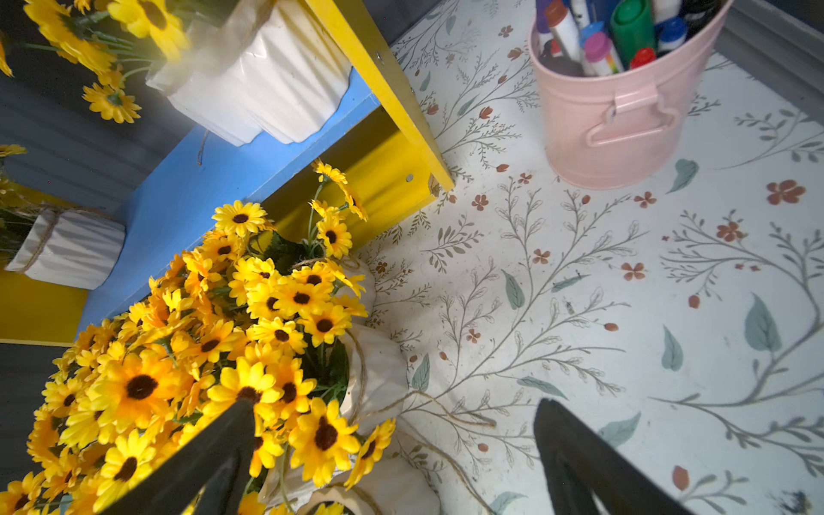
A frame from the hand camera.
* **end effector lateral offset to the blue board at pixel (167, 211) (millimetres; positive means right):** -282
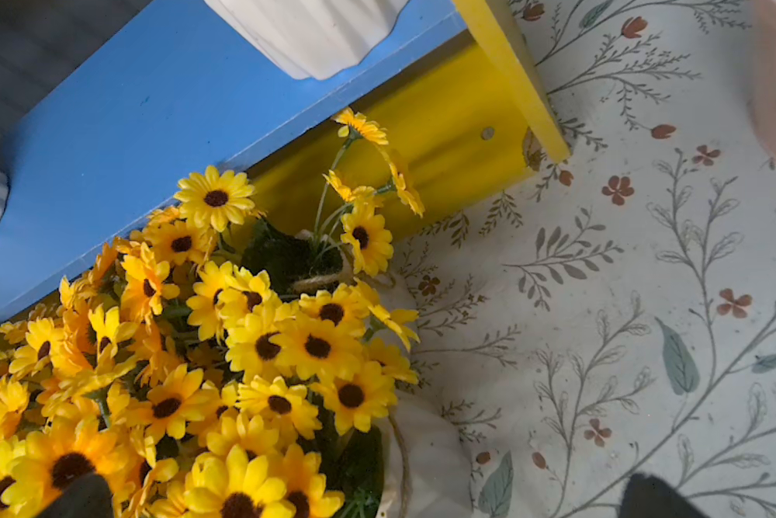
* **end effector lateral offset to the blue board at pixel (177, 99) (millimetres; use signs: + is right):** -131
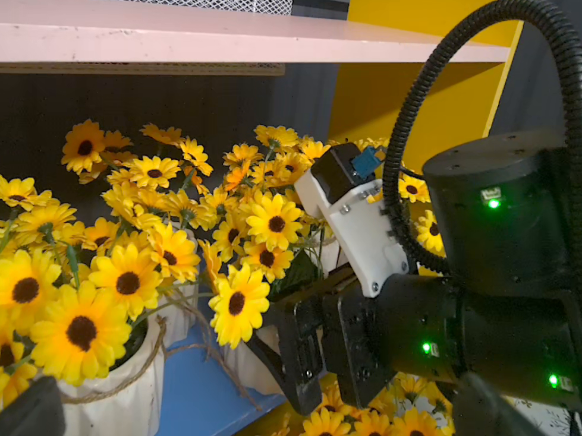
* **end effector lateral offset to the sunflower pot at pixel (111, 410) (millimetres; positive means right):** -86
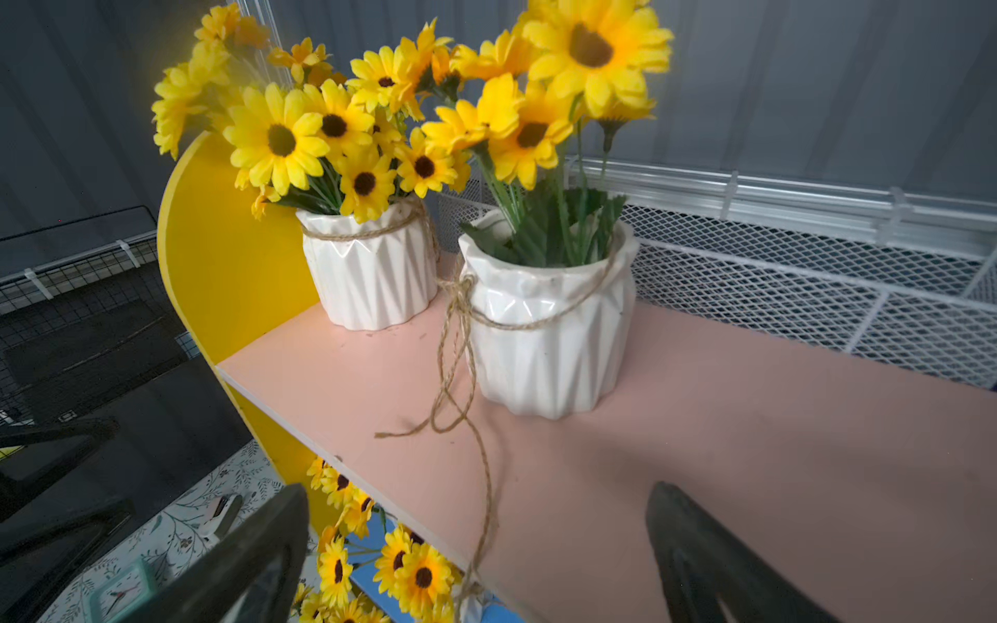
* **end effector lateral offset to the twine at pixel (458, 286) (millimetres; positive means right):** -13
